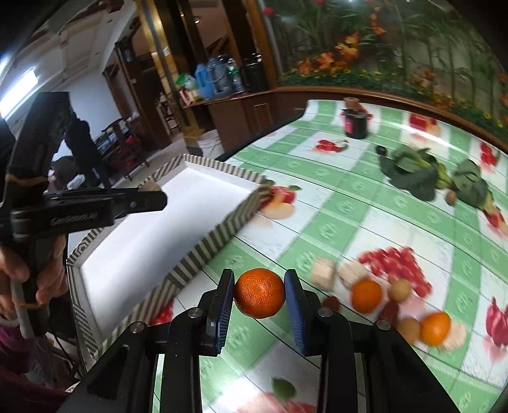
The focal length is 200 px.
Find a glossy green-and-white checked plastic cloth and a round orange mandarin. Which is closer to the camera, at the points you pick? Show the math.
Glossy green-and-white checked plastic cloth: pixel (333, 203), depth ≈ 24.9 cm
Round orange mandarin: pixel (259, 293), depth ≈ 10.8 cm
Compare the depths: 10.8 < 24.9
Answer: round orange mandarin
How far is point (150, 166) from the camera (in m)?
2.709
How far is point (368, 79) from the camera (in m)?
0.759
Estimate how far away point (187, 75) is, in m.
1.356
